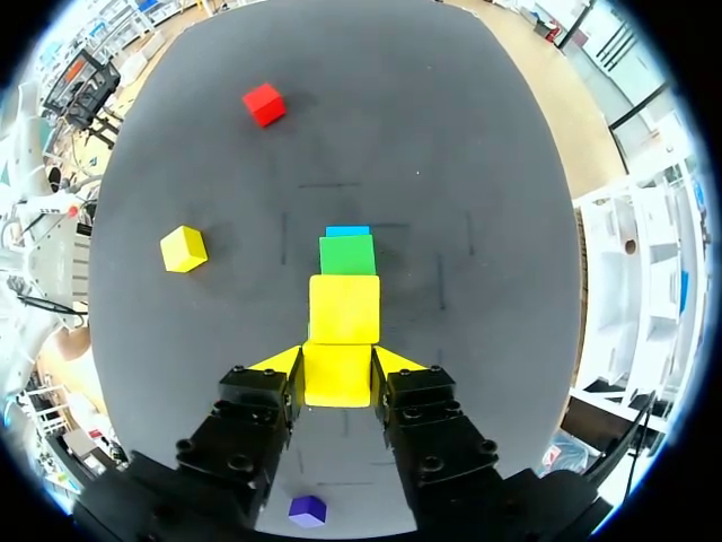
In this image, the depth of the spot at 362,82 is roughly 8.2 inches.
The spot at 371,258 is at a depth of 5.2 inches.
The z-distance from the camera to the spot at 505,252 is 7.4 inches.
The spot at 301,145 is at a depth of 7.9 inches.
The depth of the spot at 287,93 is 8.2 inches.
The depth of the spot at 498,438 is 6.7 inches.
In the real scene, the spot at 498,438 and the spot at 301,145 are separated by 14.6 inches, point to point.
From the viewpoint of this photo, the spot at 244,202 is 7.7 inches away.
